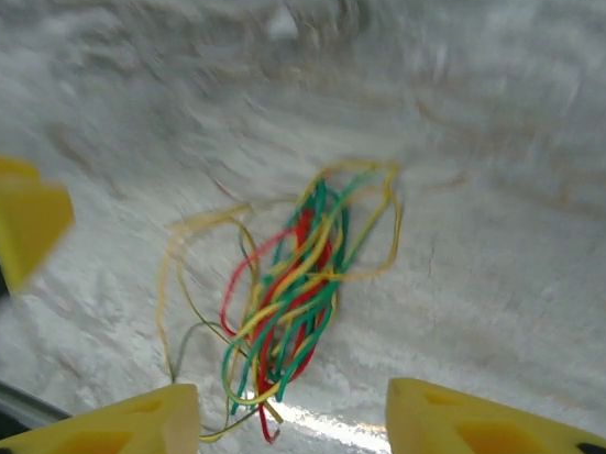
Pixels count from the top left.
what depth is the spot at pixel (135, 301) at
29.7 cm
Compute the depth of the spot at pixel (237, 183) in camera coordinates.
27.6 cm
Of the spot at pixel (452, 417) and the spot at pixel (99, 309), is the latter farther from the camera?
yes
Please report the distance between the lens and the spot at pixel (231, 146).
28.1 cm
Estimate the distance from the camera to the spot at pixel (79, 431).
6.9 cm
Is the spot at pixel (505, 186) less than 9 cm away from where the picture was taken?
no
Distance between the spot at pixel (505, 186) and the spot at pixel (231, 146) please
16.4 cm
